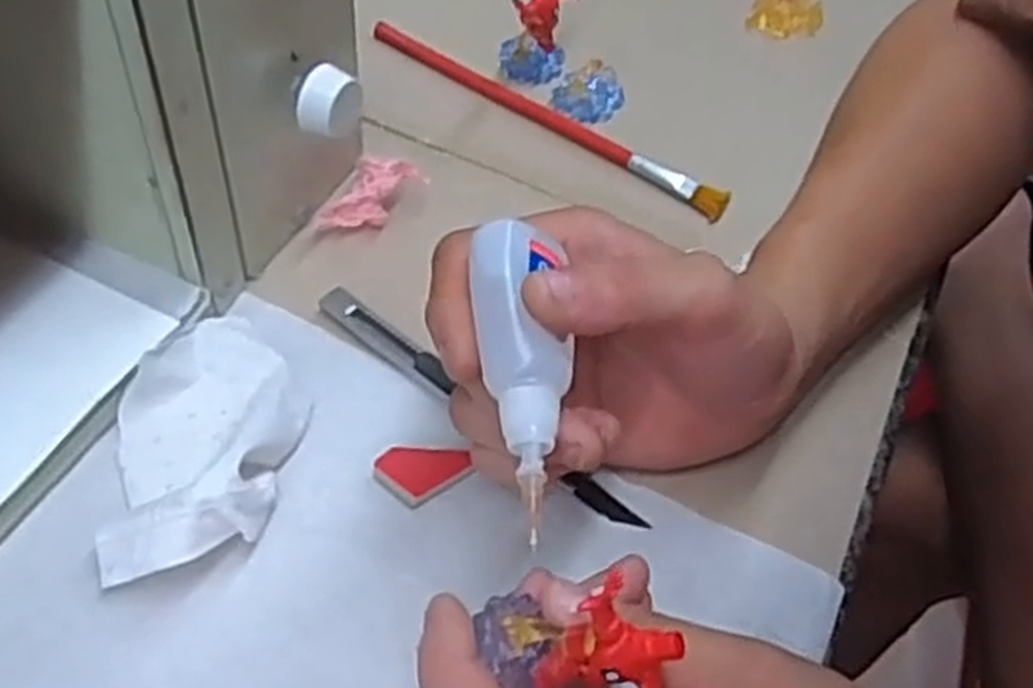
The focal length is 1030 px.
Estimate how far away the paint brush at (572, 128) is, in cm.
48.5
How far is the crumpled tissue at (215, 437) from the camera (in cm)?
34.5
